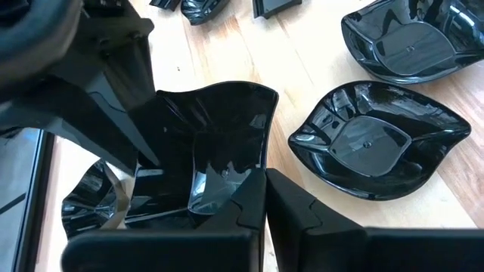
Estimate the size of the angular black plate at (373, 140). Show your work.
Real span ~ 8.6 cm
Edges: (327, 94), (427, 178)
Span in pixels = sqrt((427 - 327)**2 + (178 - 94)**2) = 131 px
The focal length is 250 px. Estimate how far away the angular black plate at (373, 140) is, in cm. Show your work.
Depth = focal length * real span / span in pixels = 250 * 8.6 / 131 = 16.4 cm
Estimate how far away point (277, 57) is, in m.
0.262
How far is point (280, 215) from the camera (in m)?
0.080
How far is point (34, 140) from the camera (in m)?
0.448
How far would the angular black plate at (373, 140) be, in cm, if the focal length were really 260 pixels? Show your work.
Depth = focal length * real span / span in pixels = 260 * 8.6 / 131 = 17.1 cm
